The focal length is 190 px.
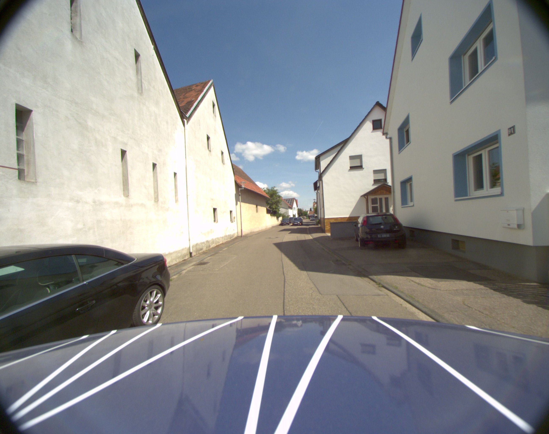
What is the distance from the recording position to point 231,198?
1611 centimetres

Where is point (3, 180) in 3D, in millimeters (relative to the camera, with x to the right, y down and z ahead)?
(-4097, -581, 2898)

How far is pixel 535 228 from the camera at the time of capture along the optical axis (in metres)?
3.46

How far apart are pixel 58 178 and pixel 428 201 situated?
414 inches

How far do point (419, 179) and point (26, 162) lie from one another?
1109 centimetres

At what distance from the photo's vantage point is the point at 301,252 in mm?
8886

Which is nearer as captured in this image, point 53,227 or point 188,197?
point 53,227

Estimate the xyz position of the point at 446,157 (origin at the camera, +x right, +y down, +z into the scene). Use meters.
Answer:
(5.28, -1.90, 5.95)

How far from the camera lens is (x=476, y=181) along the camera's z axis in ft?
17.6

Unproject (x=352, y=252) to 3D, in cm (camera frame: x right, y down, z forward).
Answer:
(318, 138, 795)

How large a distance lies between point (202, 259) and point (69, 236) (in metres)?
5.24

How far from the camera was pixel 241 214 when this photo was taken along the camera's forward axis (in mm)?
17306

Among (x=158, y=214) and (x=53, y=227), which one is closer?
(x=53, y=227)

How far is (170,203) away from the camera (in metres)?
7.17

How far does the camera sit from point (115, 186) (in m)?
4.86

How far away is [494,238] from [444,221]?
6.71 feet

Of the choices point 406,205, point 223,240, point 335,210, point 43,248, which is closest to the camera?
point 43,248

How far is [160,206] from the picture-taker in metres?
6.62

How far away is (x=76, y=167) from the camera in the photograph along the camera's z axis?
3.96m

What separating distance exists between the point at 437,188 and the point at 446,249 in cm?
206

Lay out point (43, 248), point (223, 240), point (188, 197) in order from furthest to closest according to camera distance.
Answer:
point (223, 240), point (188, 197), point (43, 248)

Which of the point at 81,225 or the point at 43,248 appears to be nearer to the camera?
the point at 43,248

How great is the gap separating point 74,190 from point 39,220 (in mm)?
826
